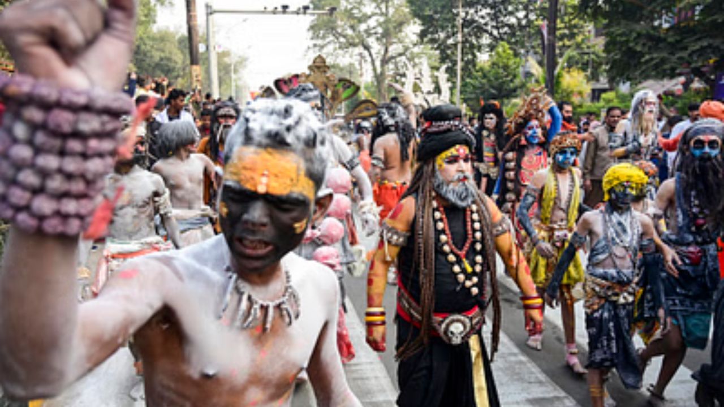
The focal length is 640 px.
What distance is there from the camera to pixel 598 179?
30.6ft

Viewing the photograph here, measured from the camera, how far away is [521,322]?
667cm

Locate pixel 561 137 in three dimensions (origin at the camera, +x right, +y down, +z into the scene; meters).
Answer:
(1.79, -0.59, 5.74)

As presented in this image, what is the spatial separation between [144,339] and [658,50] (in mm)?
18291

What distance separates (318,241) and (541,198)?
2177 millimetres

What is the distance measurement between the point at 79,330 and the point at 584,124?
60.6 ft

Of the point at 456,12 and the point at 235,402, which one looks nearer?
the point at 235,402

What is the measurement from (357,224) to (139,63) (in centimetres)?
4442

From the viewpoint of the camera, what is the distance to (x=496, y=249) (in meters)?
4.05

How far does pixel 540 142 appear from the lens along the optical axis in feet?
24.1

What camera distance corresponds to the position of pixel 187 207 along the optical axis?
592cm

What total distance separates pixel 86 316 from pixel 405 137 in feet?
23.9

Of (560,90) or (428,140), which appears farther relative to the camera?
(560,90)

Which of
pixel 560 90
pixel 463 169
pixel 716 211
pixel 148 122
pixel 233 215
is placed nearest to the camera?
pixel 233 215

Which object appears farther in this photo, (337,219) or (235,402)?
(337,219)

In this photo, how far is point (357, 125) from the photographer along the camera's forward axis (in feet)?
52.0

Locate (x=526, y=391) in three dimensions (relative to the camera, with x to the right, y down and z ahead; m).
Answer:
(1.29, 1.47, 5.01)

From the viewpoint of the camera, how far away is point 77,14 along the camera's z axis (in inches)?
37.7

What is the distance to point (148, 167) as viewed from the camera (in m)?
6.52

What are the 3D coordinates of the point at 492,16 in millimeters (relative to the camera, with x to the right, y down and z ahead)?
(8800, -12601, 43031)

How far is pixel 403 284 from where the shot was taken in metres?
4.02

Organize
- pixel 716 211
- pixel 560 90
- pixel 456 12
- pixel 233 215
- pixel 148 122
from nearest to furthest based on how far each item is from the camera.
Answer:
pixel 233 215 < pixel 716 211 < pixel 148 122 < pixel 560 90 < pixel 456 12

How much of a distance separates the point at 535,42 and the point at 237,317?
140 ft
